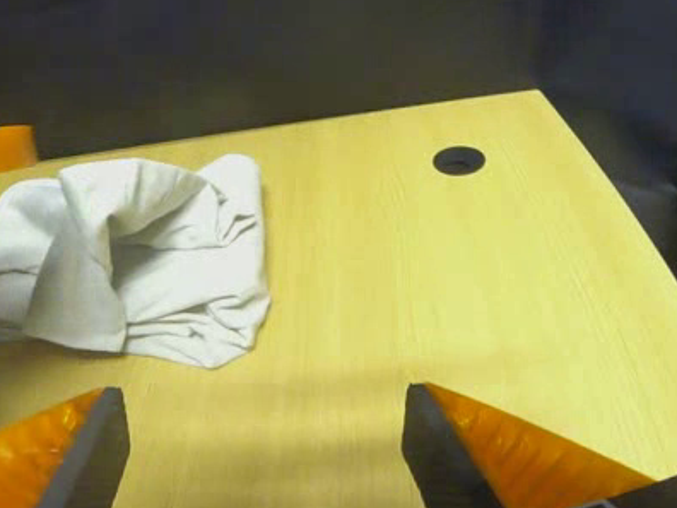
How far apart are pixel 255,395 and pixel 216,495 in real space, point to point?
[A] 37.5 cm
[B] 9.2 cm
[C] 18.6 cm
[B]
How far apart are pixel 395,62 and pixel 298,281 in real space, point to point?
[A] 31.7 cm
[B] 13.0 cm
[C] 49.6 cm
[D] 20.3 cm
[A]
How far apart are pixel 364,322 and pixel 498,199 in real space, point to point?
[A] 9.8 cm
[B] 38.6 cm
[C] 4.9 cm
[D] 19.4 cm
[D]
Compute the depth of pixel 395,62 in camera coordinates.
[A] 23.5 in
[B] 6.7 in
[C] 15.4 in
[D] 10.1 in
[A]
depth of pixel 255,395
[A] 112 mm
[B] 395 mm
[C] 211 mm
[B]
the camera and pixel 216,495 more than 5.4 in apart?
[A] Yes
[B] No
[A]
